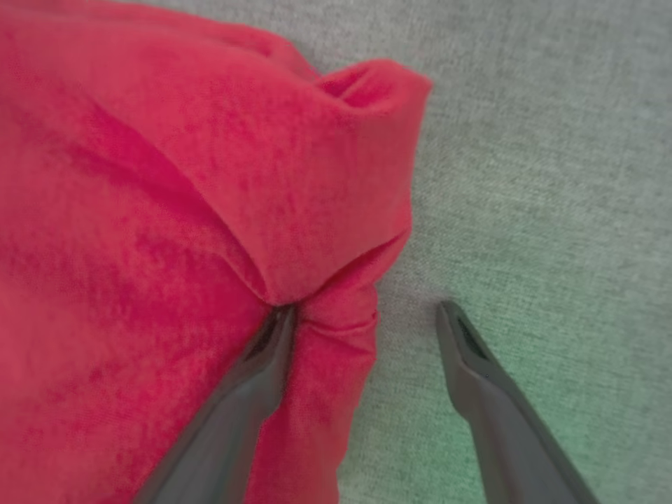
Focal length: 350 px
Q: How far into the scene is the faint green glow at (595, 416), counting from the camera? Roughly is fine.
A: By my estimate, the faint green glow at (595, 416) is 9 cm from the camera.
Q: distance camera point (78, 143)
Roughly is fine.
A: From the viewpoint of this photo, point (78, 143) is 10 cm away.
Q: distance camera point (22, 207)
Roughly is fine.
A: The camera is separated from point (22, 207) by 11 cm.
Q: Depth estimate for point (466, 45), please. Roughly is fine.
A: From the lens, point (466, 45) is about 9 cm away.
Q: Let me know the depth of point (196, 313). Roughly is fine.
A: The distance from the camera to point (196, 313) is 10 cm.
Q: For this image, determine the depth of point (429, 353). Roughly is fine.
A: The z-distance from the camera to point (429, 353) is 10 cm.
